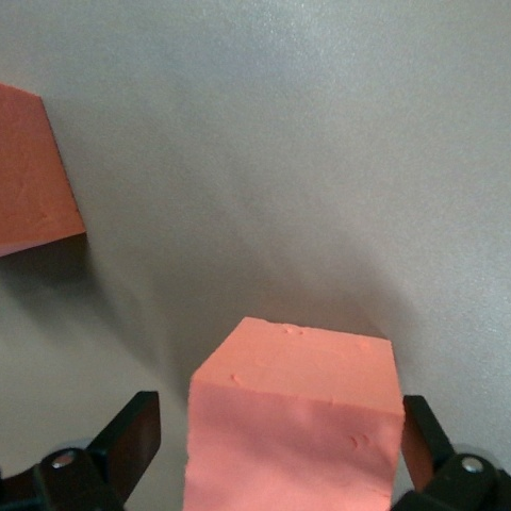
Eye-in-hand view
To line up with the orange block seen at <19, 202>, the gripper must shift left.
